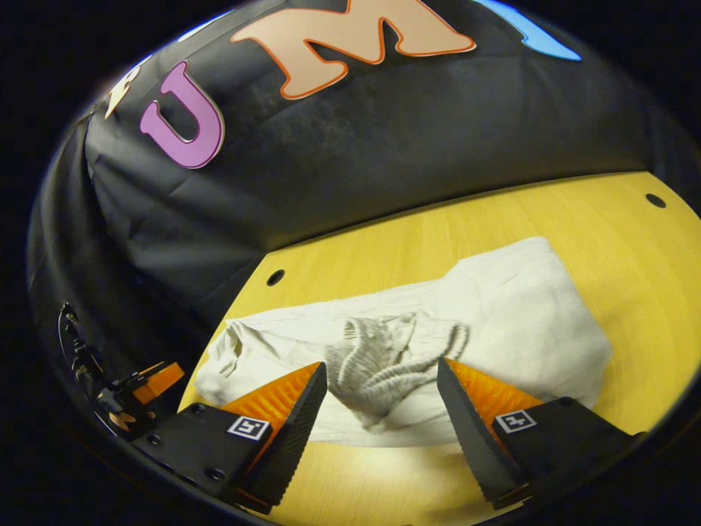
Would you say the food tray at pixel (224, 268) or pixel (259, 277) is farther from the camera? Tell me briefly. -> I can't spot any food tray.
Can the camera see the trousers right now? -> yep
